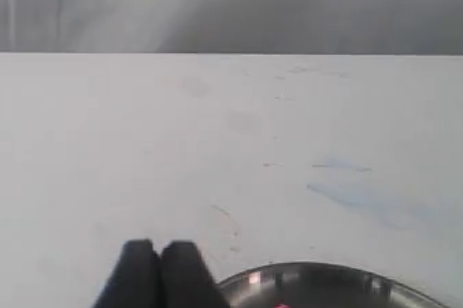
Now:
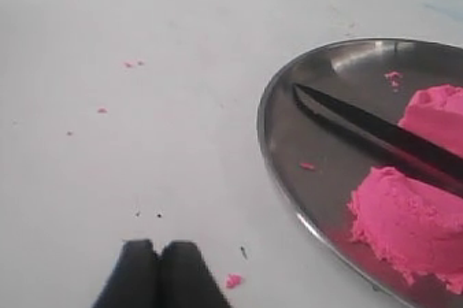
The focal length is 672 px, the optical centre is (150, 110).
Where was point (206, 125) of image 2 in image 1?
out of view
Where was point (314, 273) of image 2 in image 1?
out of view
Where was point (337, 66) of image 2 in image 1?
out of view
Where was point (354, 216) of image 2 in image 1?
out of view
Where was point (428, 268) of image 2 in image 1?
out of view
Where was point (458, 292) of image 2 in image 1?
out of view
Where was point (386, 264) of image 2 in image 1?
out of view
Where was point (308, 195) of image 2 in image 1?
out of view
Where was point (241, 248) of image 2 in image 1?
out of view
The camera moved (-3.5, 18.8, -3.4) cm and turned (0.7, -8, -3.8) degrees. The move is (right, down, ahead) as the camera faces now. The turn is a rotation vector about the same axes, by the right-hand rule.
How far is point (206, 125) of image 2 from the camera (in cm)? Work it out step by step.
In image 1: out of view, so can't triangulate
Estimated depth: about 43.1 cm
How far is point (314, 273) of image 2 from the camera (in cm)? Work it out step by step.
In image 1: out of view, so can't triangulate
Estimated depth: about 34.0 cm
